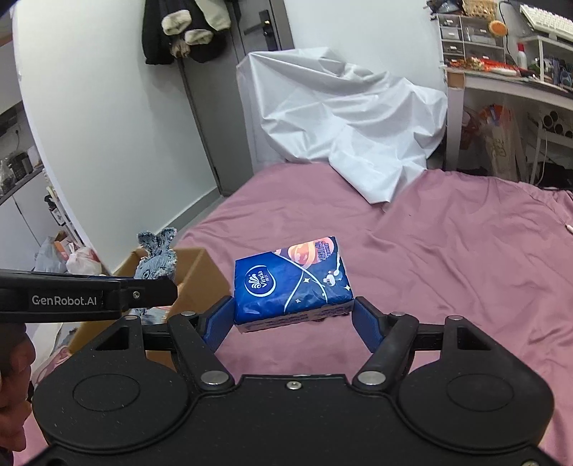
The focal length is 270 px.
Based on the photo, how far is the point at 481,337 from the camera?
0.068m

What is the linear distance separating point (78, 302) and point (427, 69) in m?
1.099

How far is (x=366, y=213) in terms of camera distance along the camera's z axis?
46.9 cm

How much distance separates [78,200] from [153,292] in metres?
1.310

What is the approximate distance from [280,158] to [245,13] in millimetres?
811

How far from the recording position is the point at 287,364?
10.82 inches

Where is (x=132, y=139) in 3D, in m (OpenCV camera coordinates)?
(-0.869, -0.521, 1.184)

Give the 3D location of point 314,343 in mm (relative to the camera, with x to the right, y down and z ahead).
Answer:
(24, 122, 287)

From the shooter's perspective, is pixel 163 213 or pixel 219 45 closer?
pixel 219 45

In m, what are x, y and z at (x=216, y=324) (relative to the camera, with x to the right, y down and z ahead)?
(-0.033, 0.038, 0.107)

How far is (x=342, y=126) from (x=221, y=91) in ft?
3.018

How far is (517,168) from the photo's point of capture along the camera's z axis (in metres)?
0.639

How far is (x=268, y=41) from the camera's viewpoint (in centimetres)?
98.0

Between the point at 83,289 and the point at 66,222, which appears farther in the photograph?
the point at 66,222

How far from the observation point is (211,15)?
2.832 ft

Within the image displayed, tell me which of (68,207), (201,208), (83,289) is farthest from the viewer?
(201,208)

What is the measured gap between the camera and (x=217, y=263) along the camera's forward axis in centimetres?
44.8

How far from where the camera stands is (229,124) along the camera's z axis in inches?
55.98

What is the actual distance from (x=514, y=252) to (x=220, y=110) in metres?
1.516

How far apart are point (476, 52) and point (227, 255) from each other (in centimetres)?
90.9

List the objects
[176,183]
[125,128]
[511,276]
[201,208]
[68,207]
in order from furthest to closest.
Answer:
[201,208] > [176,183] > [125,128] > [68,207] > [511,276]

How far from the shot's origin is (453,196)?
0.433m
